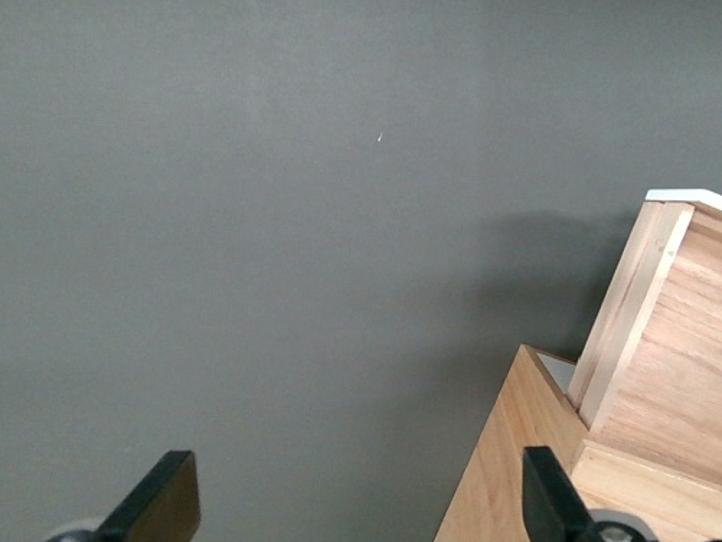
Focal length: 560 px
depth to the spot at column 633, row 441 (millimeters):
444
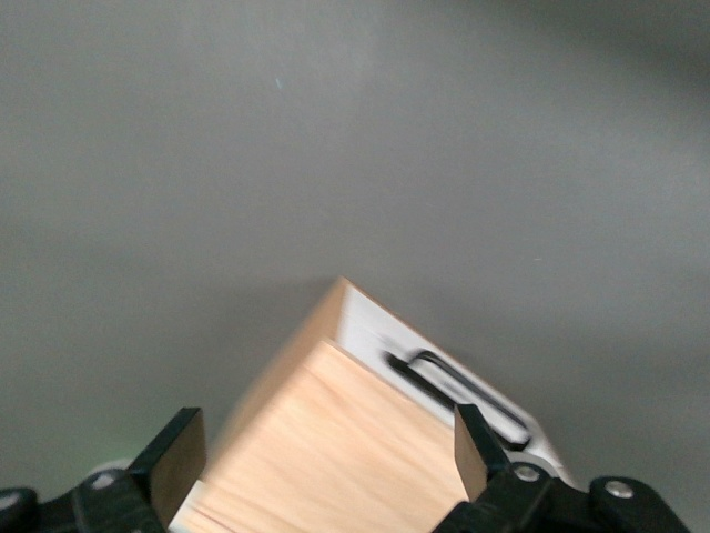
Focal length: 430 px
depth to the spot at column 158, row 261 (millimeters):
582
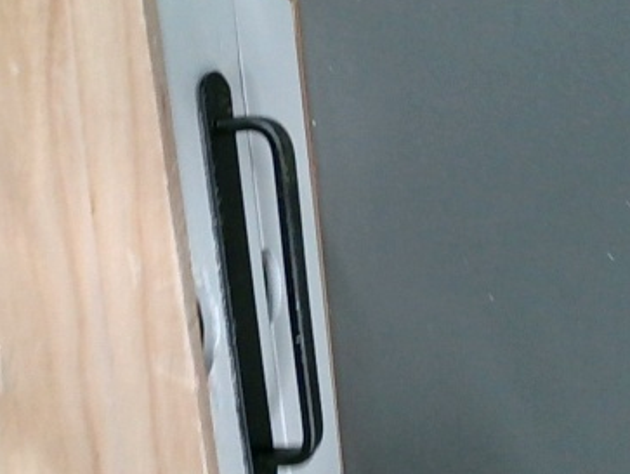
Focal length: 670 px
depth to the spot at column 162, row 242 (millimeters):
263
